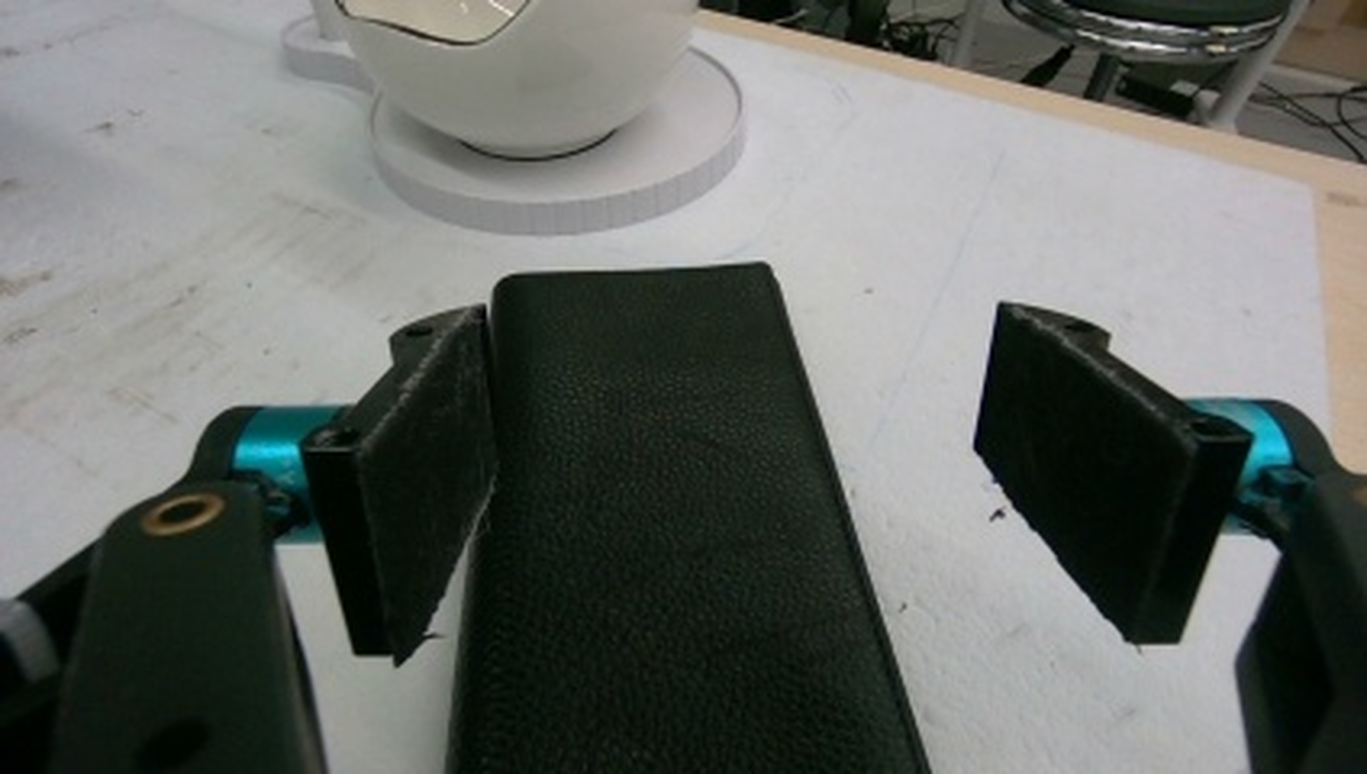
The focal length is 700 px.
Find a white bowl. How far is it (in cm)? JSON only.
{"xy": [523, 75], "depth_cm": 23.0}
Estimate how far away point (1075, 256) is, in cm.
26.7
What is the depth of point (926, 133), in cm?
32.8
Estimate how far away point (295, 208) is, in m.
0.28
